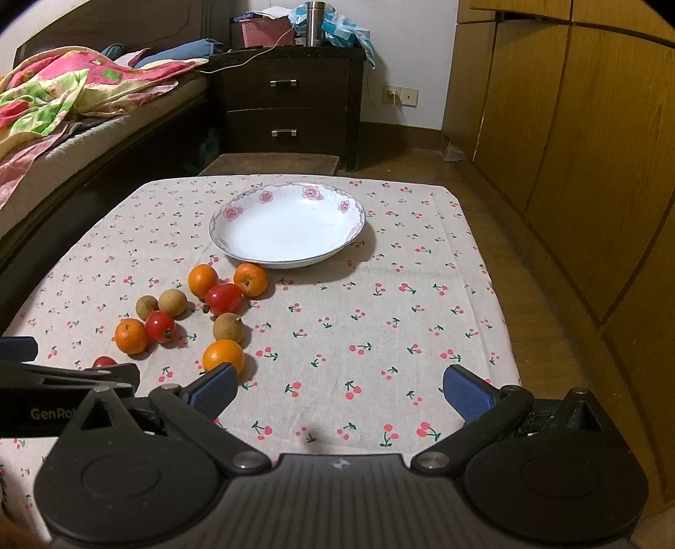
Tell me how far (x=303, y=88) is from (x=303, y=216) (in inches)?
32.37

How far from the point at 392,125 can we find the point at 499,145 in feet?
2.18

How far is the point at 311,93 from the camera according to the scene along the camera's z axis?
0.95 meters

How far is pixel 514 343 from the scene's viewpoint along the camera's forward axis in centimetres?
62.7

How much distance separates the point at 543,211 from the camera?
2.272 feet

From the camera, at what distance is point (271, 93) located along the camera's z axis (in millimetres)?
944

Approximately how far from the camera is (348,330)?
0.28 m

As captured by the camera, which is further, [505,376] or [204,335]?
[204,335]

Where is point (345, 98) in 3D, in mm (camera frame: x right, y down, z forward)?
(23, -699, 971)

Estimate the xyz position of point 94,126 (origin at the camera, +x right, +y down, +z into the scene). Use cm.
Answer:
(-49.2, -33.5, 41.8)

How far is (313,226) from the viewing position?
39.2 cm

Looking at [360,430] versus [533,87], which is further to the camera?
[533,87]

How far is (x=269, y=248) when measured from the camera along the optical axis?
35.9 cm

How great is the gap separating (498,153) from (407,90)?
670 millimetres

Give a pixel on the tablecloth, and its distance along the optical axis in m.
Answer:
[401,321], 0.294 m

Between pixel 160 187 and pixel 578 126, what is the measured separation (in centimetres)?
91.3

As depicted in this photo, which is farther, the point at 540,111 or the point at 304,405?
the point at 540,111

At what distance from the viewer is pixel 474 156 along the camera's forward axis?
107.1 cm
